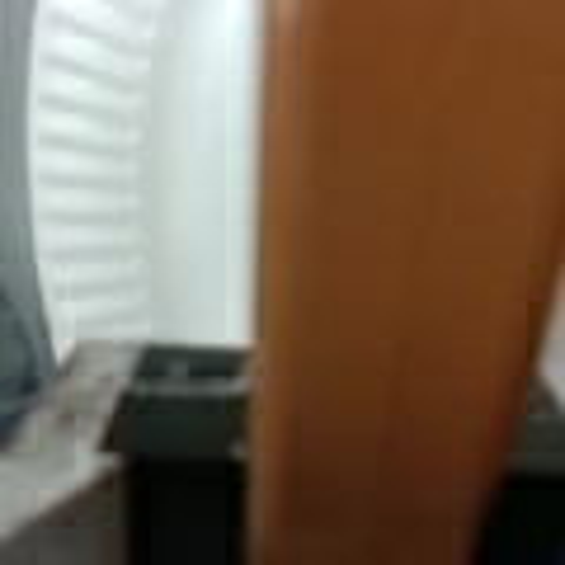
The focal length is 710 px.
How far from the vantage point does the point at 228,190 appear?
15.4 centimetres

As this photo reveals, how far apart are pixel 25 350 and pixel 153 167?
3.68 inches

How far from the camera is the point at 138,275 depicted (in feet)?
0.551

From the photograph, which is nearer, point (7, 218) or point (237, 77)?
point (237, 77)

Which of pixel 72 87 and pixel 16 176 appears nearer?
pixel 72 87

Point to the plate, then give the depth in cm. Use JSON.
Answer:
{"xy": [105, 176], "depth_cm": 16.5}

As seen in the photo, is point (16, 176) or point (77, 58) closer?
point (77, 58)

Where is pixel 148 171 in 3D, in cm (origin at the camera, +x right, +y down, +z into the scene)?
(-3.6, -3.0, 16.2)

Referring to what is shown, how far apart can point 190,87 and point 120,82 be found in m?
0.017

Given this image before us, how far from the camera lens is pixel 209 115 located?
153mm

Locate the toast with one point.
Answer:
(402,284)

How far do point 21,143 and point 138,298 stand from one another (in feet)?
0.260

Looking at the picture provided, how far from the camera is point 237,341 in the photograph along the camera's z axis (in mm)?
157

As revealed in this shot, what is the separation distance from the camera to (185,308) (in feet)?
0.540

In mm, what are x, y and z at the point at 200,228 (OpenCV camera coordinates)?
(-24, -17, 160)

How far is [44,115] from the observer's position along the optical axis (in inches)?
6.56

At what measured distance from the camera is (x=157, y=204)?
0.163 metres

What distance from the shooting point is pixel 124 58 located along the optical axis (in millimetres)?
156

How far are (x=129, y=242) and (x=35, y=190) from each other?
2.8cm
